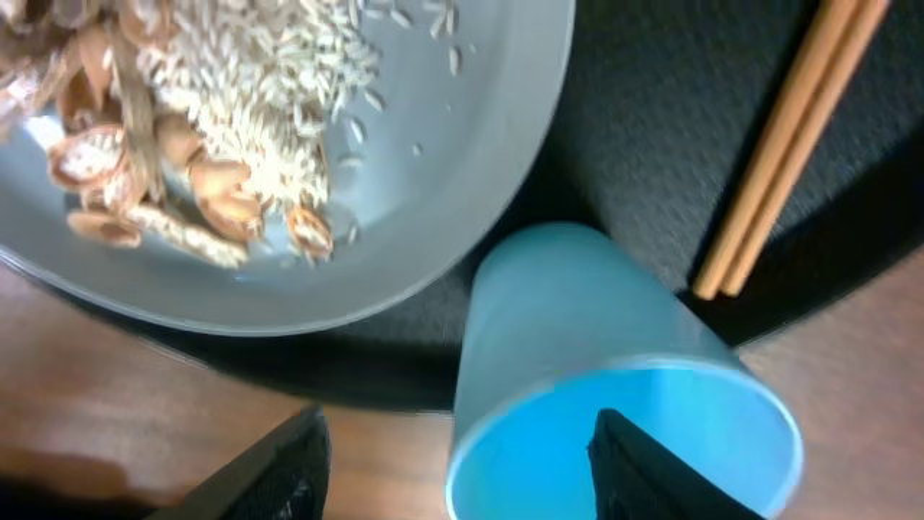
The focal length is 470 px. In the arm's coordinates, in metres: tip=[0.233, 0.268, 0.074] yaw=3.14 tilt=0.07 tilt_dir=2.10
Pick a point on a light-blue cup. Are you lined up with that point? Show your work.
Light-blue cup: at (578, 332)
Spot straight below the gripper: (456, 430)
Offset right in the picture ≈ 0.025 m
Offset up in the picture ≈ 0.018 m
Picture right, in the arm's axes = (cos(yaw), sin(yaw)) = (cos(3.14), sin(3.14)) = (-1.000, 0.002)
Picture up, in the arm's axes = (-sin(yaw), cos(yaw)) = (-0.002, -1.000)
Move = offset right · picture right + offset up · picture up = 0.025 · (-1.000, 0.002) + 0.018 · (-0.002, -1.000) = (-0.025, -0.018) m
Goal = tip + move = (0.233, 0.268) + (-0.025, -0.018) = (0.208, 0.250) m
Distance to move = √((-0.025)² + (-0.018)²) = 0.031 m
Lined up (within 0.02 m)? 0.031 ≥ 0.02, so no
